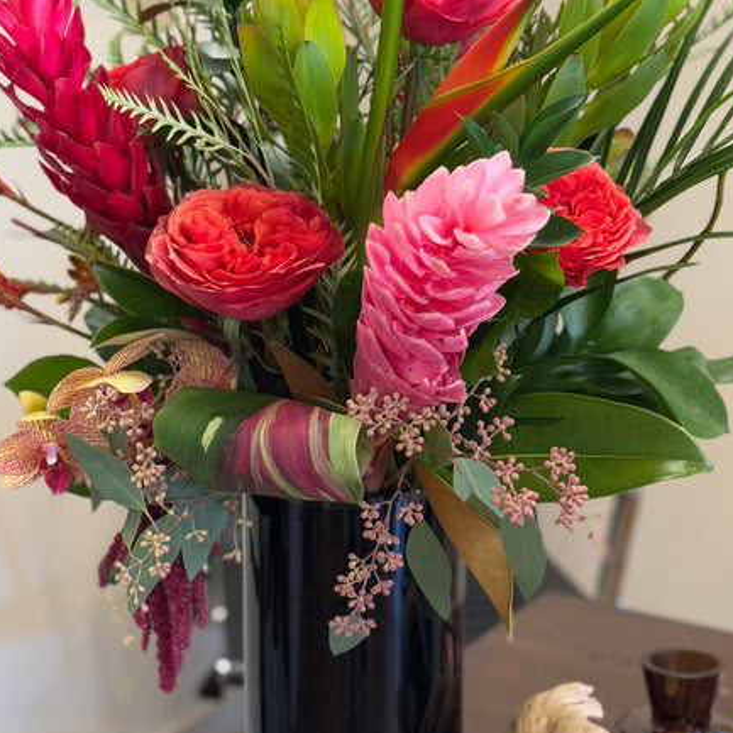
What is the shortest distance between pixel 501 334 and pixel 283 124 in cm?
15

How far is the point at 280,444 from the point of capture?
60 centimetres

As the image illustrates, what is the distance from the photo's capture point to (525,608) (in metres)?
1.33

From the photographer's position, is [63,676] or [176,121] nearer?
[176,121]

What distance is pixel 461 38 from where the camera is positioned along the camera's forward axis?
2.10ft

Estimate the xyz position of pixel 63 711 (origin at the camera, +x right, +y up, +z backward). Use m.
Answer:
(-0.44, -0.51, -1.90)

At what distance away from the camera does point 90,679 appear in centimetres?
194

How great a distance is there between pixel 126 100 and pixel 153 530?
21 cm

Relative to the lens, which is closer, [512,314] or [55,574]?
[512,314]

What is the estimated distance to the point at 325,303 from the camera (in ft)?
2.16

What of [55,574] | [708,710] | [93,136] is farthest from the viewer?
[55,574]

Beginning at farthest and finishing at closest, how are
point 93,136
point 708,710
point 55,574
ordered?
point 55,574 → point 708,710 → point 93,136

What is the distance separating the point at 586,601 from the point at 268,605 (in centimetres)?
66

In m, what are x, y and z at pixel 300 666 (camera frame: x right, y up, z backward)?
(-0.04, -0.16, -0.71)

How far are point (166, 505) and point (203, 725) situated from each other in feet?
5.22

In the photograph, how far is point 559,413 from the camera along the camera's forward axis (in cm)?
68

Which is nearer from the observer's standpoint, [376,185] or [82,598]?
[376,185]

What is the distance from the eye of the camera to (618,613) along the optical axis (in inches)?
50.7

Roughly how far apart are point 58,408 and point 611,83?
1.07 ft

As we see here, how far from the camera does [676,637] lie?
4.05 feet

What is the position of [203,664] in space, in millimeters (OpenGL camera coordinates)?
(-269, -493, -2155)

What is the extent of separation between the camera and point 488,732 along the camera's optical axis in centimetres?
104

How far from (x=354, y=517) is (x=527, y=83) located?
0.80ft
